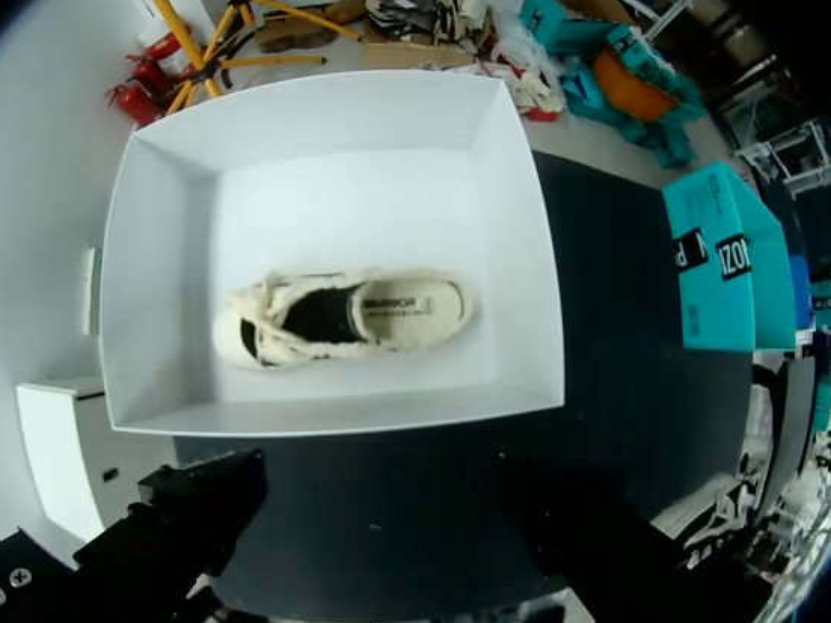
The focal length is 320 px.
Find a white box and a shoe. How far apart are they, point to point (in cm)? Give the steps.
White box: pixel (361, 169), depth ≈ 33.9 cm
Shoe: pixel (284, 320), depth ≈ 28.1 cm
Difference across the image ≈ 19.6 cm
Depth difference = 33.9 − 28.1 = 5.8 cm
Straight-line distance = √(difference across the image² + depth difference²) = √(19.6² + 5.8²) = 20.4 cm
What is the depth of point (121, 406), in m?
0.217
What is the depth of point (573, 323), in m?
0.347
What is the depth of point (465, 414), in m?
0.223
